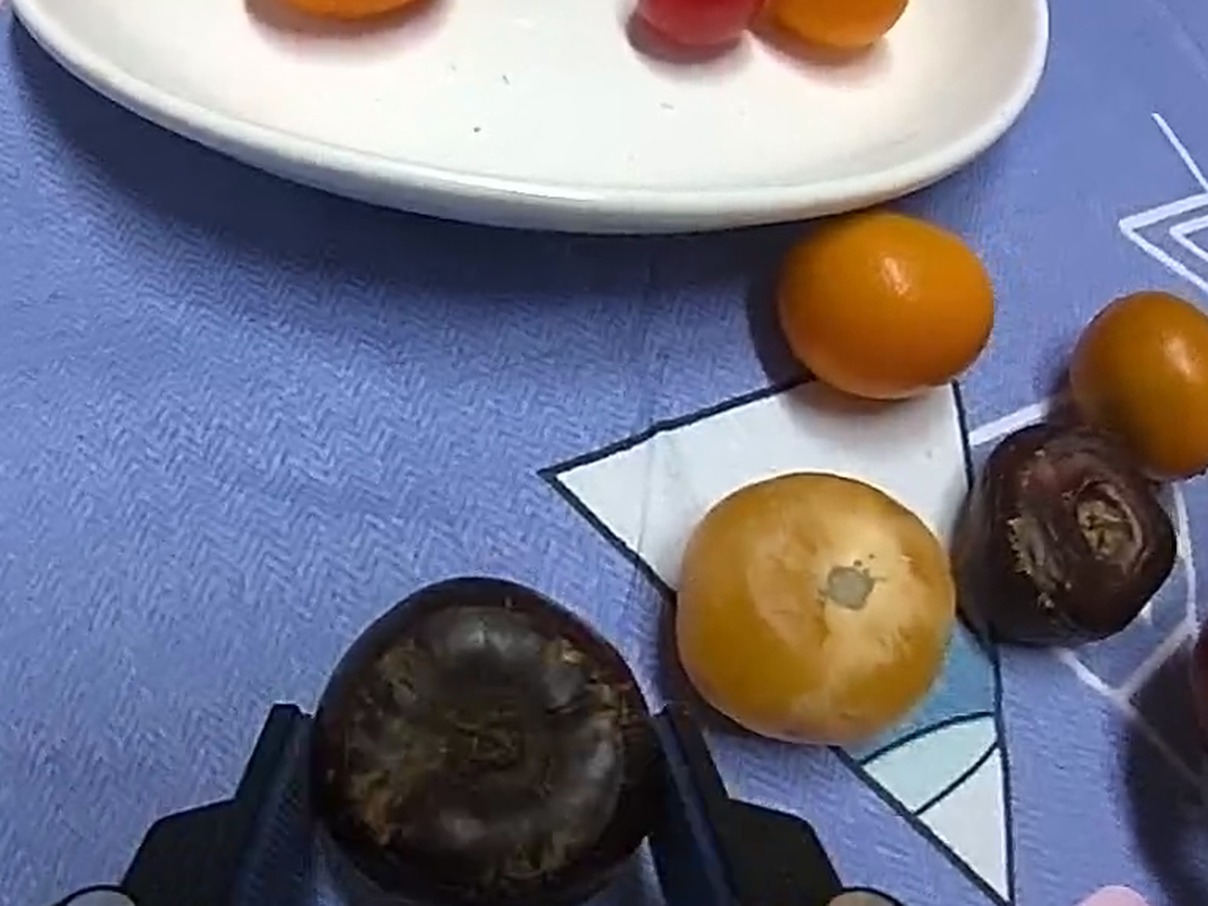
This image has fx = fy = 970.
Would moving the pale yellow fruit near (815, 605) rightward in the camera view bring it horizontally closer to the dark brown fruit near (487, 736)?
no
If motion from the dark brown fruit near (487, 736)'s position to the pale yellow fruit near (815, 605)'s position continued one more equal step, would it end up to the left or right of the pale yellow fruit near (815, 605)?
right
